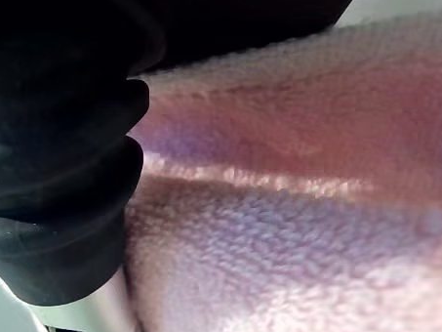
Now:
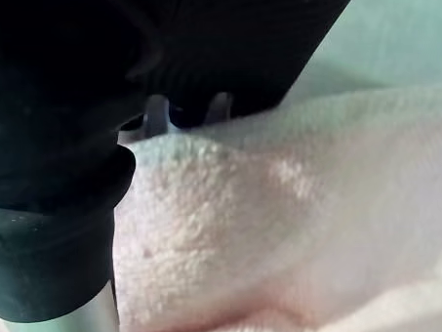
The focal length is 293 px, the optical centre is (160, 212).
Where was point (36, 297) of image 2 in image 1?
on the gripper
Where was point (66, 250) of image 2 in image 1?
on the gripper
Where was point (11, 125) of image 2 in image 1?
on the gripper
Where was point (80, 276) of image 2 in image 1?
on the gripper
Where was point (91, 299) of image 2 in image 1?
on the gripper
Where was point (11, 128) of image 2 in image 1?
on the gripper
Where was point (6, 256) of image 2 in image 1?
on the gripper
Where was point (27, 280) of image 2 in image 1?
on the gripper
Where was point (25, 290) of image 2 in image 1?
on the gripper
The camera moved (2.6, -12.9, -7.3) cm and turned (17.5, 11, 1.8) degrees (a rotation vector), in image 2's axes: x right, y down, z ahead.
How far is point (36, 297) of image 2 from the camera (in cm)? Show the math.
In image 1: it moves with the camera, so can't triangulate
Estimated depth ≈ 6.3 cm
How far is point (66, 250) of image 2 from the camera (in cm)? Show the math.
In image 1: it moves with the camera, so can't triangulate
Estimated depth ≈ 6.0 cm
